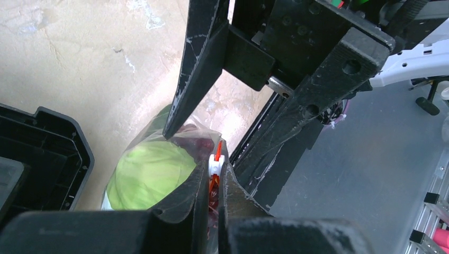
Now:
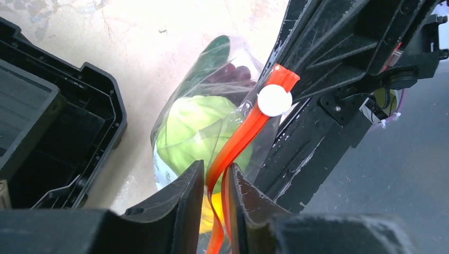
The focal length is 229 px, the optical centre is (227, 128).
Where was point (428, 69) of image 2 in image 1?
[366, 86]
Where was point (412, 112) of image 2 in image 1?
[355, 112]
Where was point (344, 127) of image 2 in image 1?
[300, 132]
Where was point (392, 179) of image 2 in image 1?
[340, 172]
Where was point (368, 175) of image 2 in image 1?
[322, 172]
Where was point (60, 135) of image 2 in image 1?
hidden
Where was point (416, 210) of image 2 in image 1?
[360, 195]
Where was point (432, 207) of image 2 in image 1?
[371, 191]
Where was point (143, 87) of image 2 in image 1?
[104, 112]
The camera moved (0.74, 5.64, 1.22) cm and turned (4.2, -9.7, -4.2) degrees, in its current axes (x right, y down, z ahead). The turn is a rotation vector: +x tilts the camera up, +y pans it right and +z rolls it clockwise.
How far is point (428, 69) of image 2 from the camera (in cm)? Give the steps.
In image 1: (366, 86)
Lens distortion: small
Corrected for the turn = (366, 86) rotated by (-4.2, 9.7, 4.2) degrees = (426, 112)
Parallax in y = 112 - 69 = 43 px
Pixels from centre = 112 - 128 = -16 px
Depth = (focal length × move down - pixels from centre × move ahead) / parallax = (229 × 5.64 - (-16) × 1.22) / 43 = (1291.56 - (-19.52)) / 43 = 1311.08 / 43 = 30.5 cm
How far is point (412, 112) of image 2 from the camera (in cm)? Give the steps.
In image 1: (355, 112)
Lens distortion: small
Corrected for the turn = (355, 112) rotated by (-4.2, 9.7, 4.2) degrees = (412, 140)
Parallax in y = 140 - 112 = 28 px
Pixels from centre = 140 - 128 = 12 px
Depth = (focal length × move down - pixels from centre × move ahead) / parallax = (229 × 5.64 - 12 × 1.22) / 28 = (1291.56 - 14.64) / 28 = 1276.92 / 28 = 45.6 cm
